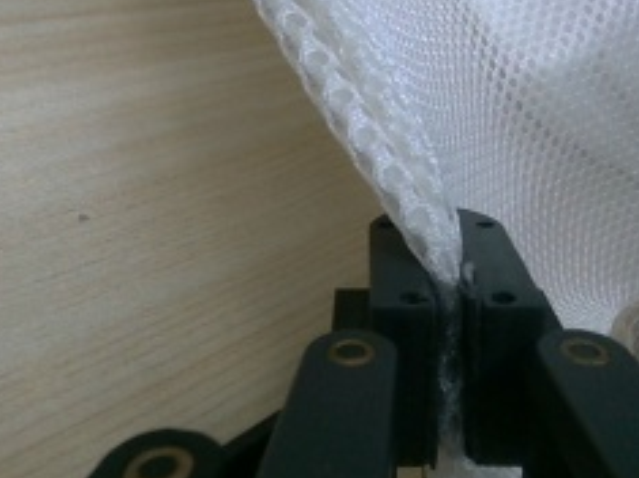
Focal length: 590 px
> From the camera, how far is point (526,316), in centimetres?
~7.5 centimetres
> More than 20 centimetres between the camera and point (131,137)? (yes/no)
No
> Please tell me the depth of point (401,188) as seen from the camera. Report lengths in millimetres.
~90 millimetres
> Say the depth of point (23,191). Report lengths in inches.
~4.5 inches
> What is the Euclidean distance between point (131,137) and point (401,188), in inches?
~2.5 inches
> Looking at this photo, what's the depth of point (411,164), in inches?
~3.6 inches
